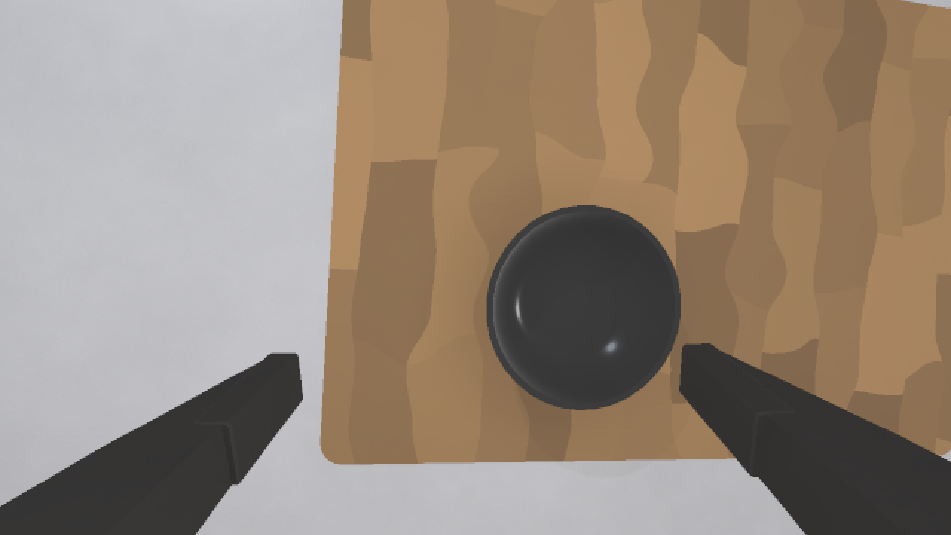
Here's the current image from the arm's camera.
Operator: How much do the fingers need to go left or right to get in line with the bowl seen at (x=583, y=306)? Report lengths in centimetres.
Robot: 4.9 cm to the right
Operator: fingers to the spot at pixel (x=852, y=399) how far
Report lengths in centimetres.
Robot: 26.0 cm
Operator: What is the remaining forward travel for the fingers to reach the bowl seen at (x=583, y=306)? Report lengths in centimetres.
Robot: 11.2 cm
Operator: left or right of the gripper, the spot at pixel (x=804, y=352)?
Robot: right
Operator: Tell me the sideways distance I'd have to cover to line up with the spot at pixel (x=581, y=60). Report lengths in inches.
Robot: 1.9 in to the right
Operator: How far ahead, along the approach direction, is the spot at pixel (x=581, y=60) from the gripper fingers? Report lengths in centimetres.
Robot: 14.1 cm
